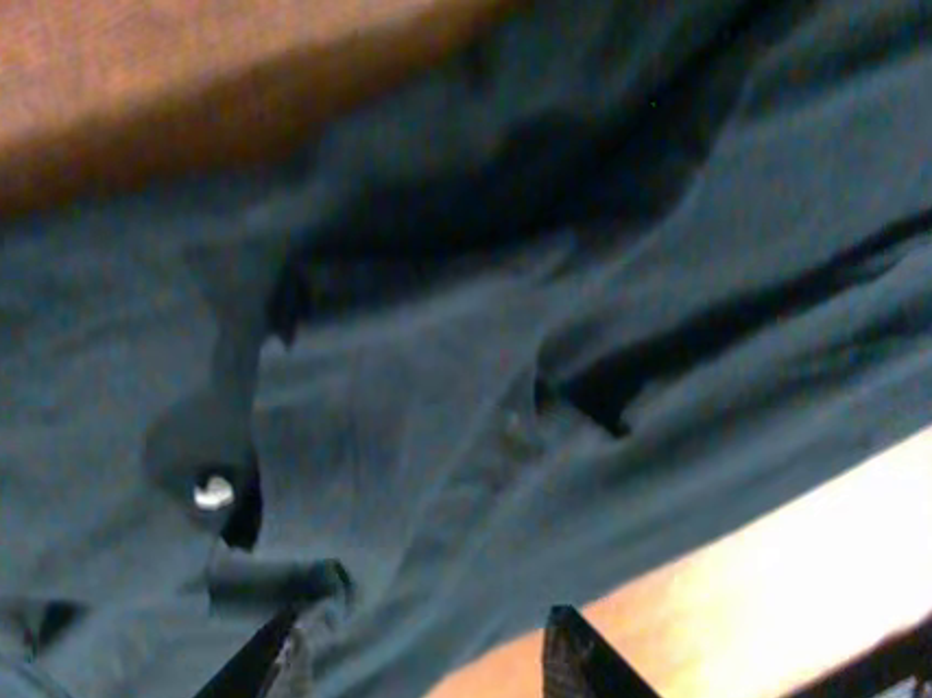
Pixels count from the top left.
Toward the small white button seen at [214, 491]: must the shirt seen at [452, 328] shift left or right in the frame? -> left
Where is the shirt seen at [452, 328] vertically in the frame compared to the small white button seen at [214, 491], up or down? -> up
